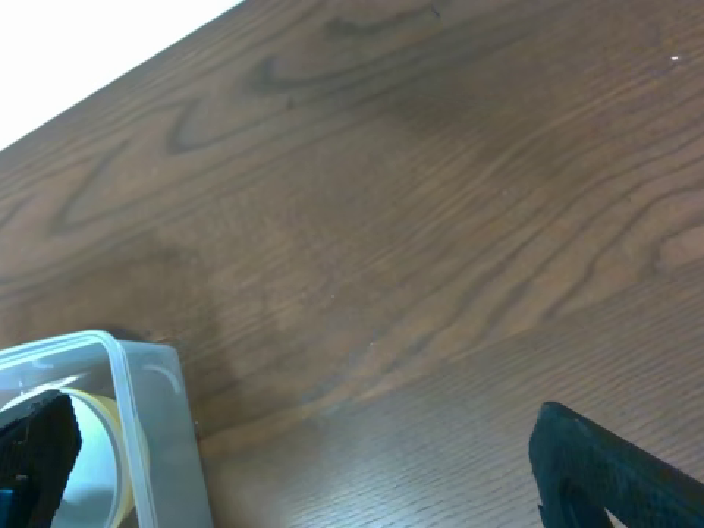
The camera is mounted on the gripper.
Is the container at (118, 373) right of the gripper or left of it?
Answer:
My answer: left.
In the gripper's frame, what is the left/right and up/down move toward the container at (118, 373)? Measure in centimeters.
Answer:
Shift 11.0 centimeters to the left and 10.9 centimeters down.
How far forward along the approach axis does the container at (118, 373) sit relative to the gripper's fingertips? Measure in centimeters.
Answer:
About 16.1 centimeters.
